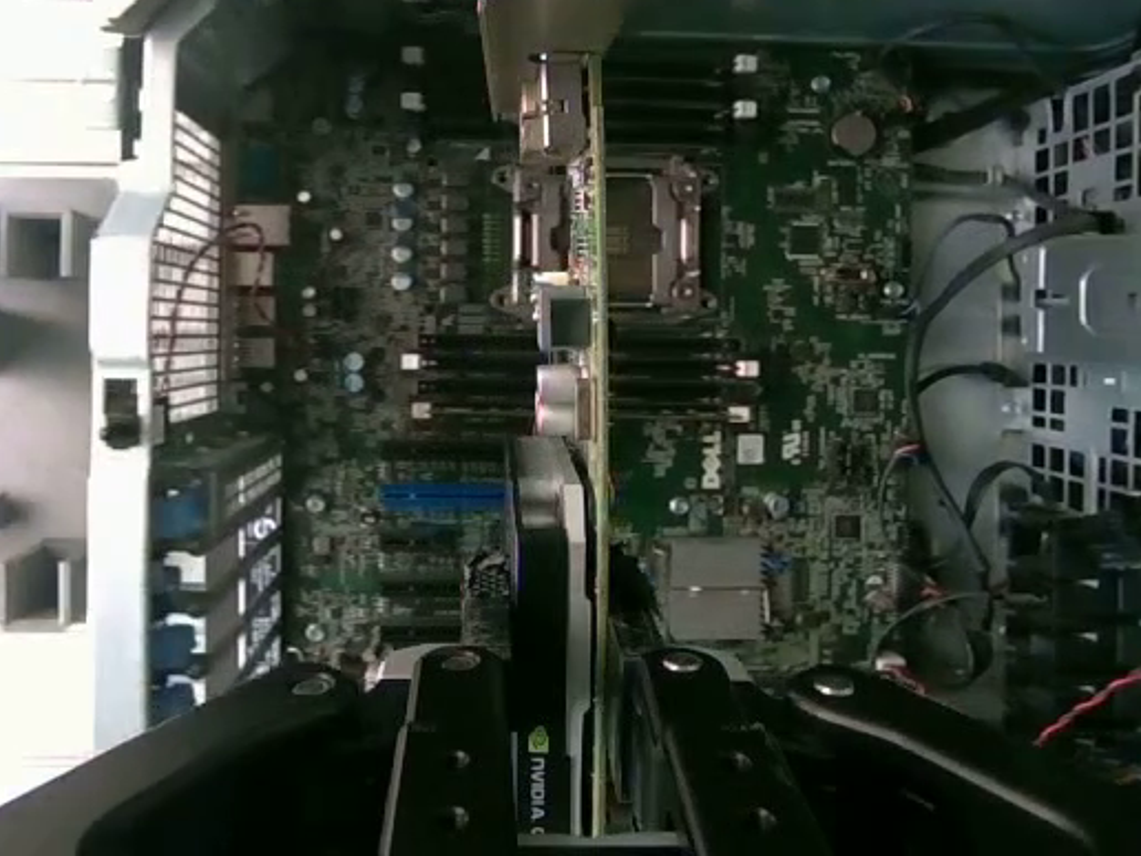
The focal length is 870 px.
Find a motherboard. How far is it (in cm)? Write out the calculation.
Location: (746, 235)
Opposite edges: (236, 348), (900, 352)
Size in pixels = sqrt((900 - 236)**2 + (352 - 348)**2) = 664 px
True size ~ 30.0 cm
Distance = focal length * true size / size in pixels = 870 * 30.0 / 664 = 39.3 cm
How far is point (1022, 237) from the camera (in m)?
0.336
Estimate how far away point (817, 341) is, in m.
0.401
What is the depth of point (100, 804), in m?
0.076
